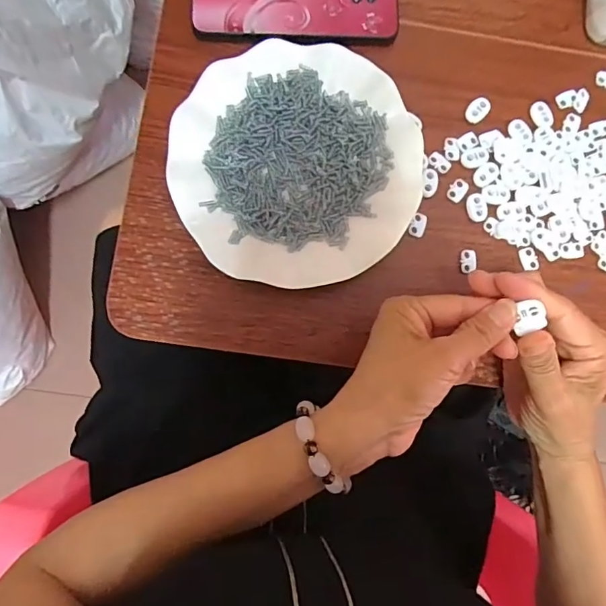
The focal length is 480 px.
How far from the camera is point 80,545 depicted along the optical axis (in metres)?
0.282

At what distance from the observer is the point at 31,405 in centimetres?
107.1

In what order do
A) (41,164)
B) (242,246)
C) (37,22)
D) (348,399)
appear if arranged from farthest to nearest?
1. (41,164)
2. (37,22)
3. (242,246)
4. (348,399)

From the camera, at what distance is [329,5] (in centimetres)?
38.7

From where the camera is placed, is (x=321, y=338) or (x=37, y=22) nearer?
(x=321, y=338)

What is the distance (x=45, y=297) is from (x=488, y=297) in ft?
2.638

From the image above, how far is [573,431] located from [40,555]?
338mm

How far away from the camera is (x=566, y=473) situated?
32.4 cm

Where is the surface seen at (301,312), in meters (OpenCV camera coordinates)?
(-0.001, 0.007, 0.360)

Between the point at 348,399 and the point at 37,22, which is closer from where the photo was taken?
the point at 348,399

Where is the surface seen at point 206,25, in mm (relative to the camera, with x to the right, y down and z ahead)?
(-76, -218, 376)

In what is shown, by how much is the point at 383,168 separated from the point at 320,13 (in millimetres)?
139

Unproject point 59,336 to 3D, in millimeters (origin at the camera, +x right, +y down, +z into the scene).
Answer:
(-446, 61, 878)

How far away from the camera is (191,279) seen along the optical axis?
366 millimetres

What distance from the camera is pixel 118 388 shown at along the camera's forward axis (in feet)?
1.631

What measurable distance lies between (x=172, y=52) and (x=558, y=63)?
31.9 cm

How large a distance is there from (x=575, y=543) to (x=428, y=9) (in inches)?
16.80

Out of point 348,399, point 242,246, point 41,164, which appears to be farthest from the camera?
point 41,164

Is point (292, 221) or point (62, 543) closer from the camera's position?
point (62, 543)

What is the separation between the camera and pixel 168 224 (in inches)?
14.61

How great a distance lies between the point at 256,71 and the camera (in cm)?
37.1

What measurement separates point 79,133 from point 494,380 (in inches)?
24.67

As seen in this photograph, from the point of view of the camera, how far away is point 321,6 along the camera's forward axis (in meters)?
0.387
